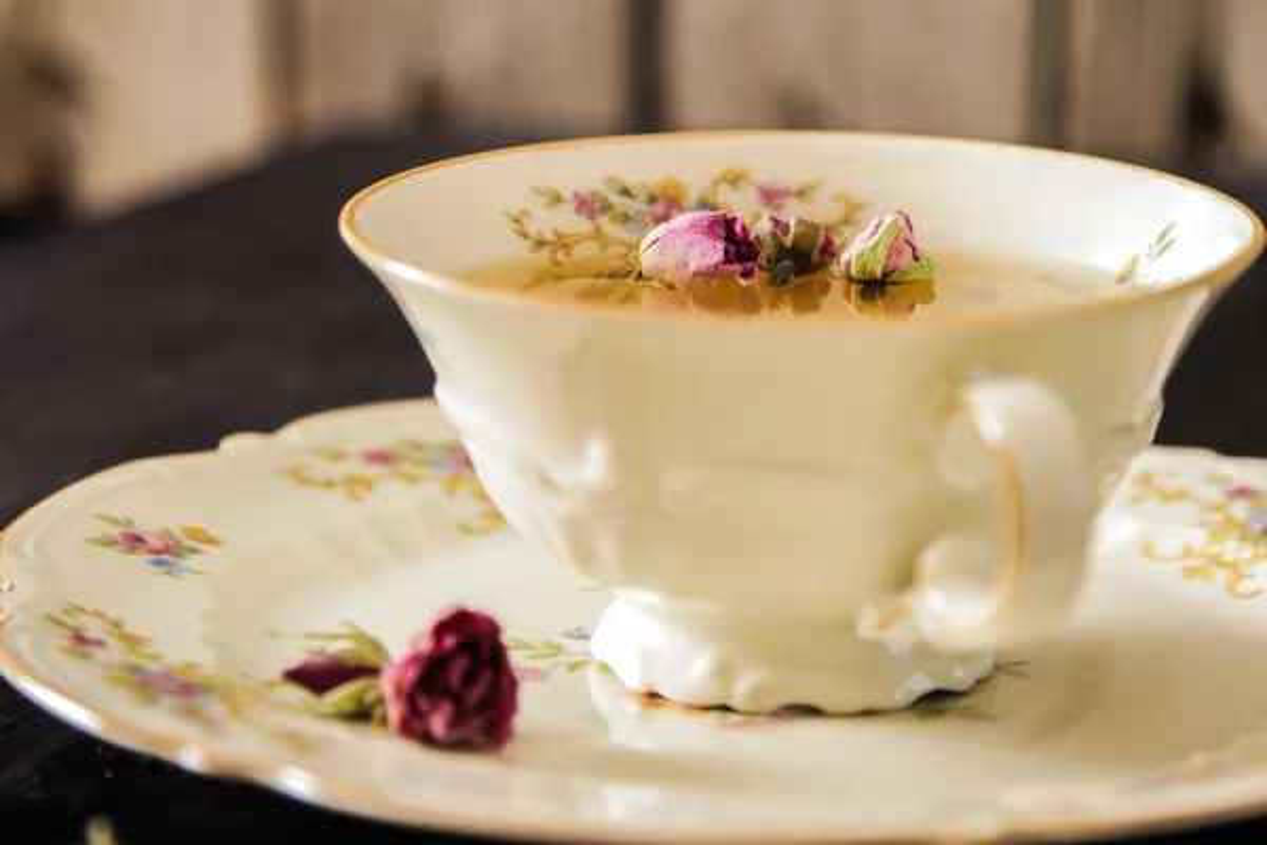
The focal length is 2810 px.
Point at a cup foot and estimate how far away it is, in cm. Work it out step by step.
Position in the image: (767, 662)
Opposite edges: (590, 645), (987, 674)
Apparent size = √((987 − 590)² + (674 − 645)²) = 398 px
True size ≈ 4.6 cm
Depth = focal length × true size ÷ apparent size = 2810 × 4.6 ÷ 398 = 32.5 cm
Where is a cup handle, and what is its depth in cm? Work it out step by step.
Position in the image: (1018, 535)
Opposite edges: (955, 649), (1050, 389)
Apparent size = √((1050 − 955)² + (649 − 389)²) = 277 px
True size ≈ 2.8 cm
Depth = focal length × true size ÷ apparent size = 2810 × 2.8 ÷ 277 = 28.4 cm
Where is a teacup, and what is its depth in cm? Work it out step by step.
Position in the image: (809, 419)
Opposite edges: (442, 387), (1158, 419)
Apparent size = √((1158 − 442)² + (419 − 387)²) = 717 px
True size ≈ 7.8 cm
Depth = focal length × true size ÷ apparent size = 2810 × 7.8 ÷ 717 = 30.6 cm
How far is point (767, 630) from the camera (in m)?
0.325
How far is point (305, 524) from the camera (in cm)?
38.5
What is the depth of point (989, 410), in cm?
28.3
